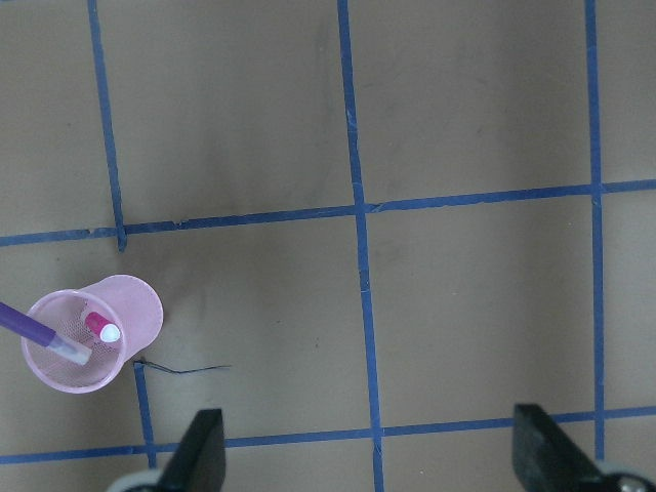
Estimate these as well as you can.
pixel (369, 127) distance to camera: 47.0cm
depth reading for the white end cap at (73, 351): 39.9cm
